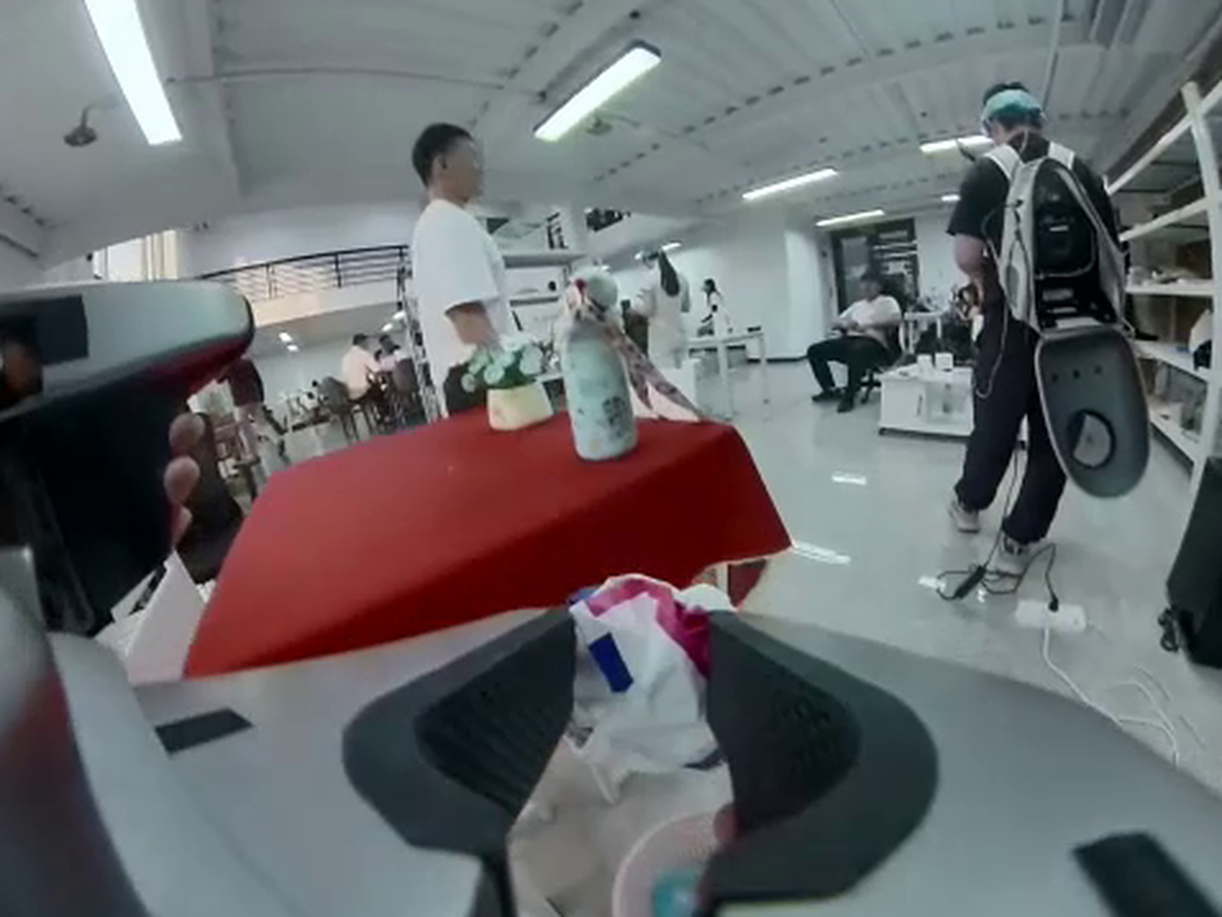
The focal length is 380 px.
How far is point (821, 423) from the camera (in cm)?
296.0
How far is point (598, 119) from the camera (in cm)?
241.8
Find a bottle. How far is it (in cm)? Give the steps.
Position in the image: (598, 382)
Opposite edges: (568, 394), (628, 384)
Apparent size = √((628 − 568)² + (394 − 384)²) = 61 px
True size ≈ 6.7 cm
Depth = focal length × true size / apparent size = 380 × 6.7 / 61 = 41.7 cm
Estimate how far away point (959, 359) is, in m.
4.17
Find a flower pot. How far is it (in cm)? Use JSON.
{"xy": [523, 405], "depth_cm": 68.1}
